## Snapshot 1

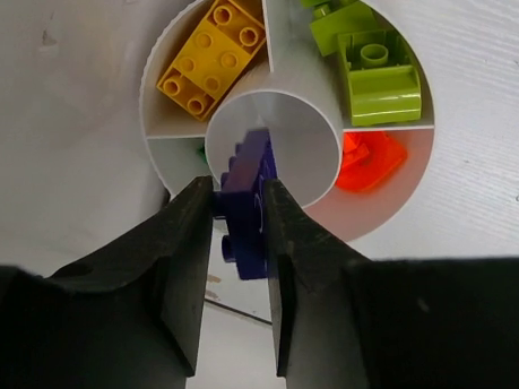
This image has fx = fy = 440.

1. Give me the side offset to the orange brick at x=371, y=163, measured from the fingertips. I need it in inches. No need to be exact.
Right by 3 inches
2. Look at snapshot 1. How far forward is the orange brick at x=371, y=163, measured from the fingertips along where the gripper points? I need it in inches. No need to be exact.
3 inches
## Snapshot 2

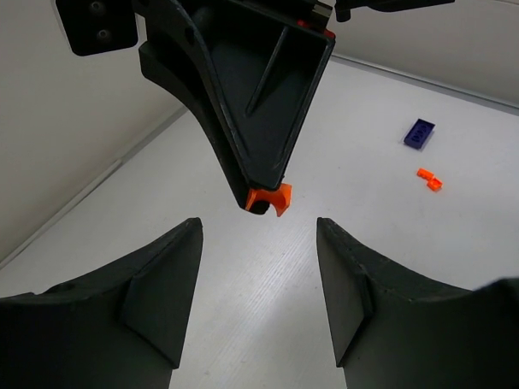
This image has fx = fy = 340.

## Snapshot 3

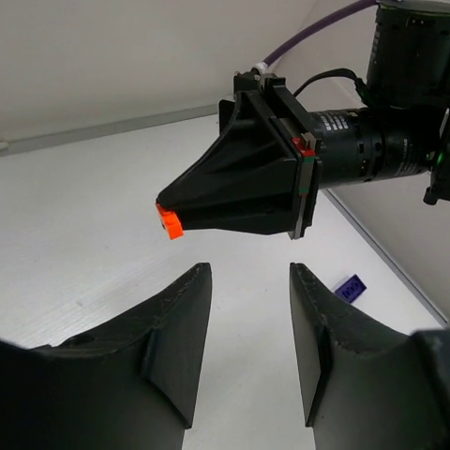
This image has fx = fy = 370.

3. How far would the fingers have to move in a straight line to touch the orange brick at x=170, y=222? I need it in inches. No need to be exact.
3 inches
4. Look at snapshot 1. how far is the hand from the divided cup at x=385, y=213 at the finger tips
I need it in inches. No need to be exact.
4 inches
